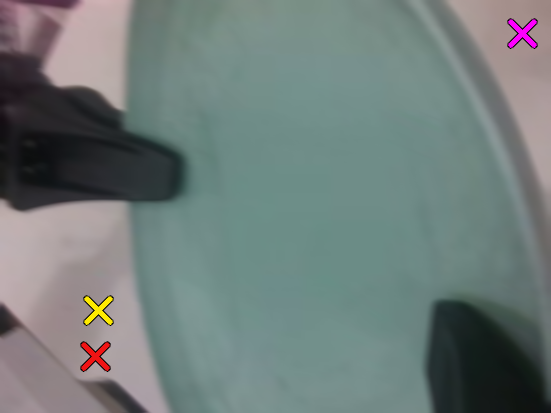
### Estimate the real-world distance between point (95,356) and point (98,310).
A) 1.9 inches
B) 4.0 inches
A) 1.9 inches

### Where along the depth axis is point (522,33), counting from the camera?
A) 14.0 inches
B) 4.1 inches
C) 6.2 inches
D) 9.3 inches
A) 14.0 inches

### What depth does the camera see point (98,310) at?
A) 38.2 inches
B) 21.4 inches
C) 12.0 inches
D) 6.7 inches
B) 21.4 inches

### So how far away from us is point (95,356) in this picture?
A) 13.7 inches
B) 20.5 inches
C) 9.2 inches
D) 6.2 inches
B) 20.5 inches

